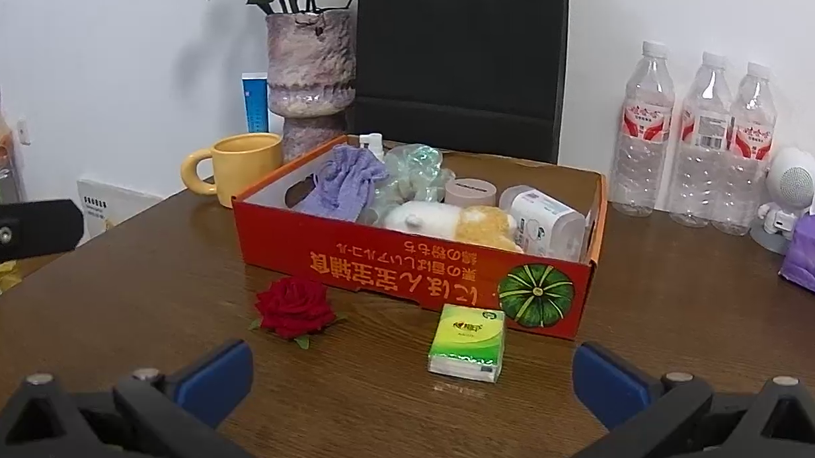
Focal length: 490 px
Would a gripper moving from the green tissue pack near (466, 342) to the yellow mug near (240, 168) need to go rightward in the frame?

no

Filling the blank in 'the green tissue pack near (466, 342) is to the ___ of the yellow mug near (240, 168)', which word makes it true, left or right?

right

